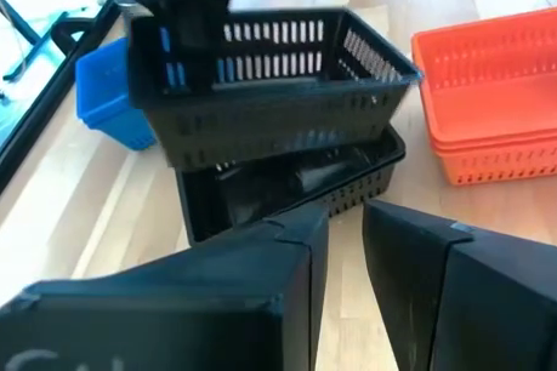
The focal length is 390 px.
The orange basket near (555, 90) appears at a camera distance of 13.2 inches.
The lateral correction needed for the black basket near (228, 199) is to the left.
Aligning the TCP with the orange basket near (555, 90) requires a shift to the right.
To line up with the blue basket near (107, 114), the gripper must shift left.
